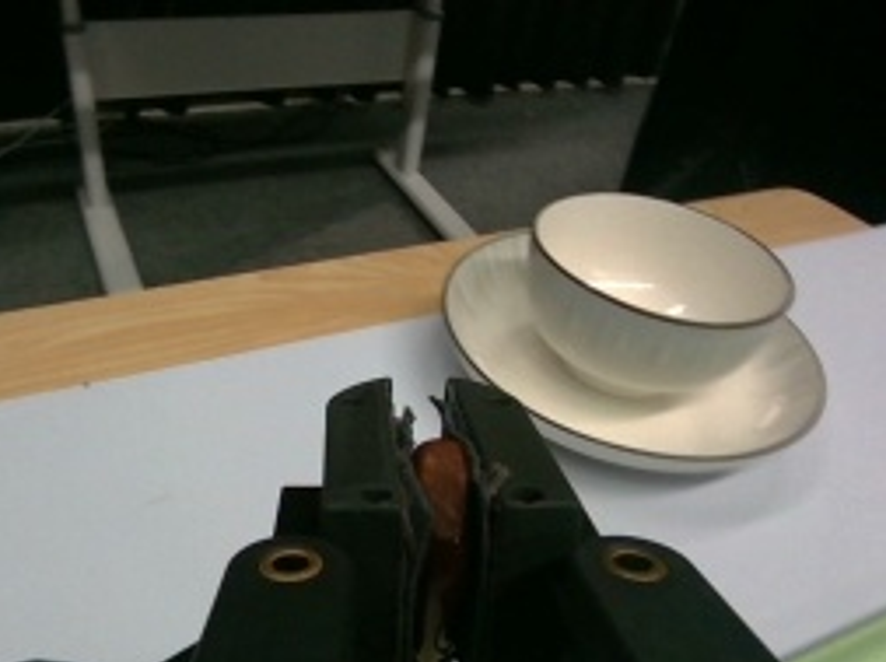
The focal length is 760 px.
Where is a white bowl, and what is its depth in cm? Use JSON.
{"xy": [663, 292], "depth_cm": 38.0}
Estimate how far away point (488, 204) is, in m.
1.82
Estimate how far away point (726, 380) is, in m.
0.37
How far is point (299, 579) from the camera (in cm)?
7.2
